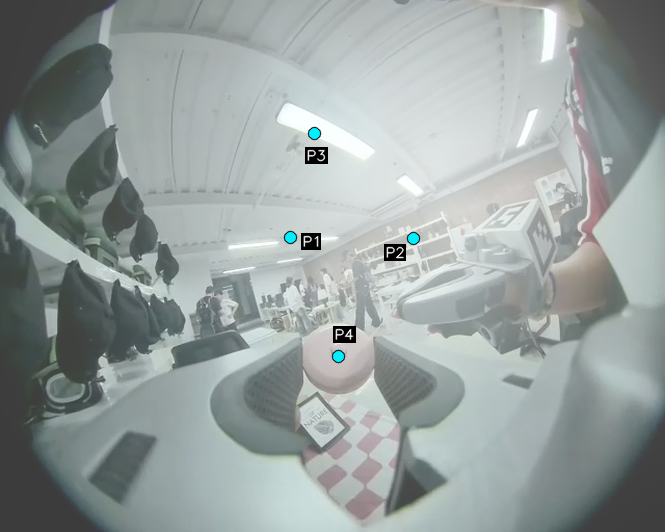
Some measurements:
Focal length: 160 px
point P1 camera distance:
4.61 meters
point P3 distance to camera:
1.15 meters
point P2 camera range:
3.93 meters
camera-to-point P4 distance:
0.11 meters
